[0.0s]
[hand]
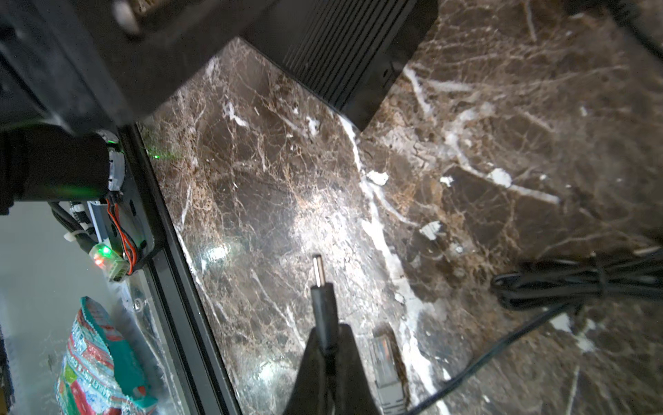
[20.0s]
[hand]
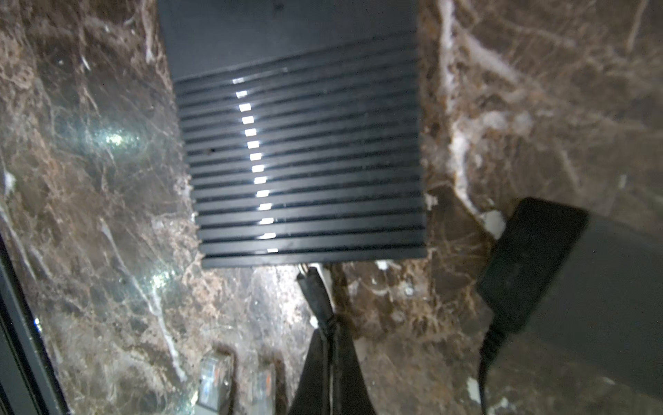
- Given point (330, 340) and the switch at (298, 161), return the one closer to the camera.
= switch at (298, 161)
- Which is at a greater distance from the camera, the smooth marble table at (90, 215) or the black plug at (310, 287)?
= smooth marble table
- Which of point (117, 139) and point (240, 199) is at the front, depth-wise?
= point (240, 199)
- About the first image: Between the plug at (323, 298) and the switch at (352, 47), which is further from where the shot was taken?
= switch
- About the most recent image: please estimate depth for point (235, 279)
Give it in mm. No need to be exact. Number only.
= 101
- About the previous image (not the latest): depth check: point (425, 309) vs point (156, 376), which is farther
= point (156, 376)
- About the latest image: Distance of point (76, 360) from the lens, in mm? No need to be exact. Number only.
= 126
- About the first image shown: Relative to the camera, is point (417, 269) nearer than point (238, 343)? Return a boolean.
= true
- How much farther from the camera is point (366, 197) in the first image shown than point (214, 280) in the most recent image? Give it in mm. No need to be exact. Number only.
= 34
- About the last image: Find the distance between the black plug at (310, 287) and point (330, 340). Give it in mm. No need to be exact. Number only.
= 21
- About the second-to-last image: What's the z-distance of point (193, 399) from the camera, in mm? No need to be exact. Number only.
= 203
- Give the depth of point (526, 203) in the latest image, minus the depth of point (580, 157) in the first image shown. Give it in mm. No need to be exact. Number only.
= -25
